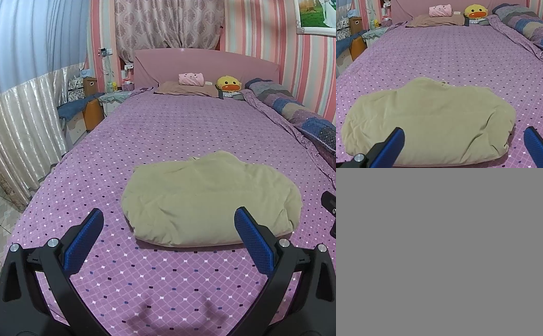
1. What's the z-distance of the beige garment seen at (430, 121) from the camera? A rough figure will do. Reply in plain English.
Roughly 35 centimetres from the viewpoint.
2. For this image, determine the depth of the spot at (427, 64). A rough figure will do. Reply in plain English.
Looks like 83 centimetres.
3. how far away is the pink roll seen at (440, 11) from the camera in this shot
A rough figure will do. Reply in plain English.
The pink roll seen at (440, 11) sits about 168 centimetres away.
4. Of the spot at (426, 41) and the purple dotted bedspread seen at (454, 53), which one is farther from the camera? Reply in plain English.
It would be the spot at (426, 41).
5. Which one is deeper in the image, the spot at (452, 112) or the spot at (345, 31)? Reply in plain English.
I think the spot at (345, 31).
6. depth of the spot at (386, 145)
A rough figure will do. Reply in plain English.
9 centimetres.
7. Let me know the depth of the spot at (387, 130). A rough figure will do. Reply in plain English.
Roughly 35 centimetres.
